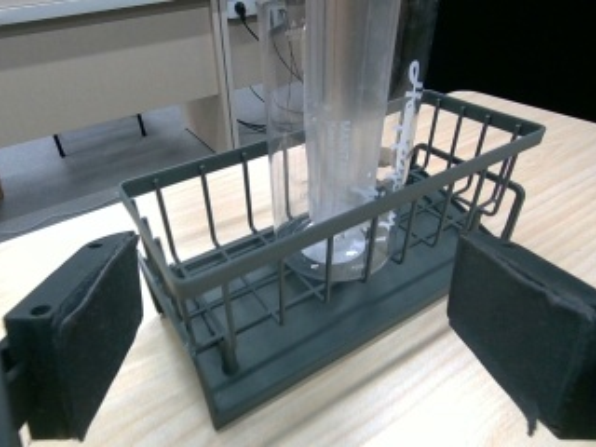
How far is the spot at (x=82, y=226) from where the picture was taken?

Close to 0.36m.

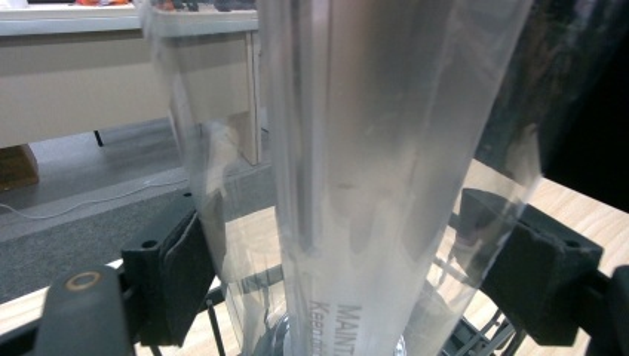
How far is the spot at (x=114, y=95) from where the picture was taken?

Close to 1.26m.

